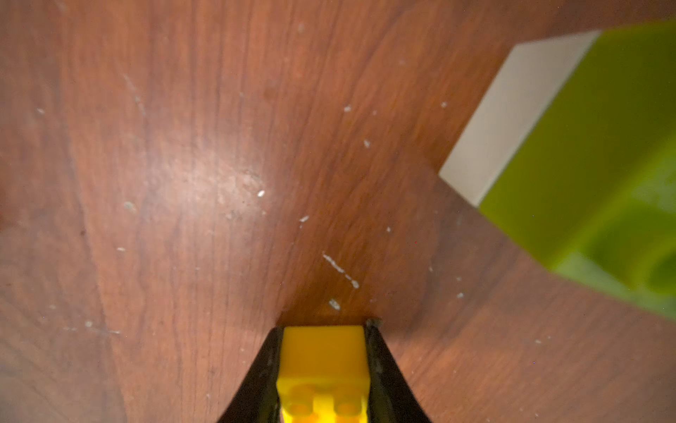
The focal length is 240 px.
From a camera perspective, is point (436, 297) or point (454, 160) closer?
point (454, 160)

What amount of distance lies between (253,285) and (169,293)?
32mm

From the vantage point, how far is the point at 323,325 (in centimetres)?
9.1

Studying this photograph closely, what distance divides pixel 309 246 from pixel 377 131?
38 mm

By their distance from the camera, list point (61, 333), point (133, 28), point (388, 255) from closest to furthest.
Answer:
point (133, 28) < point (388, 255) < point (61, 333)

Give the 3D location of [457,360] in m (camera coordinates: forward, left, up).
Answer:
(0.100, -0.053, -0.059)

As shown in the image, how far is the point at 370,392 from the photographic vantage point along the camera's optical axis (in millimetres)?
78

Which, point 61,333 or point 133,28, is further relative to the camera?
point 61,333

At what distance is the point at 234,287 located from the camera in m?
0.084

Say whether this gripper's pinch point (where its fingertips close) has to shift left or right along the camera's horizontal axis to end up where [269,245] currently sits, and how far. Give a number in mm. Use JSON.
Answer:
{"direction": "left", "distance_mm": 21}

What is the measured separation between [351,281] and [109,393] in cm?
13.5

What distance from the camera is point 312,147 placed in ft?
0.207

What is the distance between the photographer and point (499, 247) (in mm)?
75

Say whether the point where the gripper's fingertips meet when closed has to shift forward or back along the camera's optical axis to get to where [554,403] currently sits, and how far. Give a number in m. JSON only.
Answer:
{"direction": "forward", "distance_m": 0.019}

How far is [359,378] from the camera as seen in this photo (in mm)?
73

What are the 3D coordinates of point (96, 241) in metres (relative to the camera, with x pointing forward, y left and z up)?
(0.078, 0.077, -0.010)

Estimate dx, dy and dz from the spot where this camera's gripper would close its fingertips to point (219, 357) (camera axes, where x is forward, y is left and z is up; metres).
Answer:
(0.006, 0.048, -0.008)

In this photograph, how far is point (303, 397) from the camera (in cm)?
7.3

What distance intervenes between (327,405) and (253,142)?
3.05 inches

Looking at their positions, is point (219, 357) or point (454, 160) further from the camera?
point (219, 357)

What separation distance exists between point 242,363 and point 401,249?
3.30 inches

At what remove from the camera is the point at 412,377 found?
0.105 meters

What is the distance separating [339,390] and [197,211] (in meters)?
0.067

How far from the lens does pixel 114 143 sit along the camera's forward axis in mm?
64

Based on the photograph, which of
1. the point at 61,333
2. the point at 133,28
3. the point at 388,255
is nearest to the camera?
the point at 133,28

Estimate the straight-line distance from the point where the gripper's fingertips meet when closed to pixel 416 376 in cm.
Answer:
4.3

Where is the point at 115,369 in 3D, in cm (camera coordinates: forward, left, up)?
(10.7, 9.8, -6.8)
